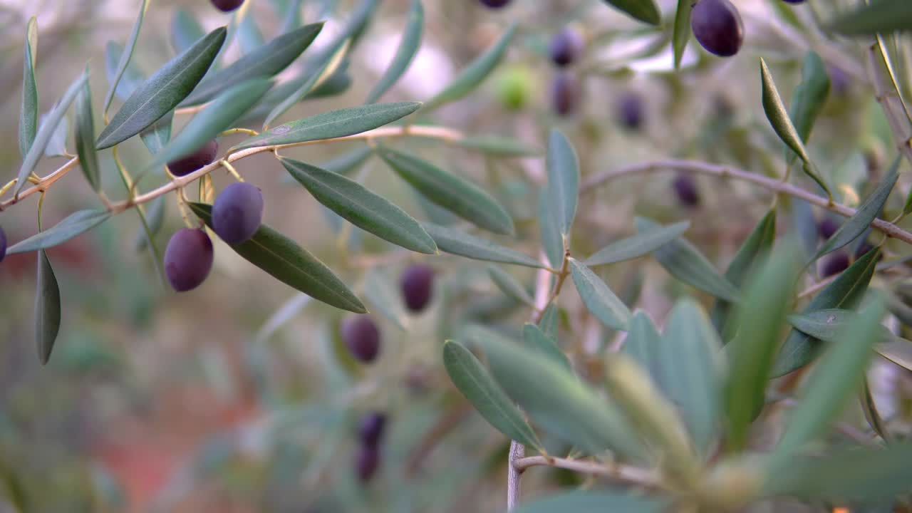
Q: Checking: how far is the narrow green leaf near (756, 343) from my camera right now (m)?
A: 0.18 m.
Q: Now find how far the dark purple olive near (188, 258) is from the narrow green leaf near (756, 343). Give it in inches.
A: 6 in.
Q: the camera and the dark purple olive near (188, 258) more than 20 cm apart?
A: Yes.
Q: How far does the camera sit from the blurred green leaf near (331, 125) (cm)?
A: 25 cm.
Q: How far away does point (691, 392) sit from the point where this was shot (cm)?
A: 19 cm.
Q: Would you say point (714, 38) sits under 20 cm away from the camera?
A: No.
